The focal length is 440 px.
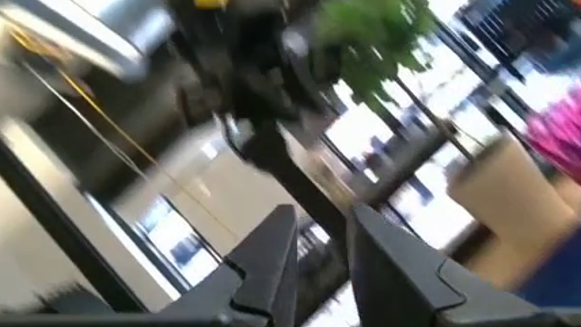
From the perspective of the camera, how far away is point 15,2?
2.323m

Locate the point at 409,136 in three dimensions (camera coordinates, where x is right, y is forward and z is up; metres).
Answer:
(0.368, 1.377, 0.086)

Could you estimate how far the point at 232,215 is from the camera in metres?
3.616

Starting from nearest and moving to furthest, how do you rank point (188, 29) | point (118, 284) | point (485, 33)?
point (188, 29), point (118, 284), point (485, 33)

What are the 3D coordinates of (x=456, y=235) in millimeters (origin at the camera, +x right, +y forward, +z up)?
(307, 824, -132)

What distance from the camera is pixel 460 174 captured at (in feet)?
2.229

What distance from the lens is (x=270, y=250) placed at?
0.078 m

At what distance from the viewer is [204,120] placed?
42.1 cm

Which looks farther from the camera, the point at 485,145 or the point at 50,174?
the point at 50,174

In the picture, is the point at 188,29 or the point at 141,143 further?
the point at 141,143

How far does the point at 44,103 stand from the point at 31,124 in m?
0.217

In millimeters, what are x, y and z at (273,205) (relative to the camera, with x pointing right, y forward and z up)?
(-141, 3568, -336)

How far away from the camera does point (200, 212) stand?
12.037ft

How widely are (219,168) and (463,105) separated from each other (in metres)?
1.920

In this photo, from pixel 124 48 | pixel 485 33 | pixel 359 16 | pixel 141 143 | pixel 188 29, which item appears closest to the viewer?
pixel 188 29

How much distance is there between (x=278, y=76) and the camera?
0.448 metres

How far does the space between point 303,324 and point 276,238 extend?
110.8 centimetres

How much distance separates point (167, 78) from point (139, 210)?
46.90 inches

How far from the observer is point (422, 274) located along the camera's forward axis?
0.071m

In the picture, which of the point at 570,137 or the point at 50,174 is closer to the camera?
the point at 570,137

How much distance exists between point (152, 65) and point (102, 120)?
2.163ft

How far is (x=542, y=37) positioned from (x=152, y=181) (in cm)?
306.7

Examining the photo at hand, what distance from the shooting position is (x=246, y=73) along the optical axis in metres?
0.426
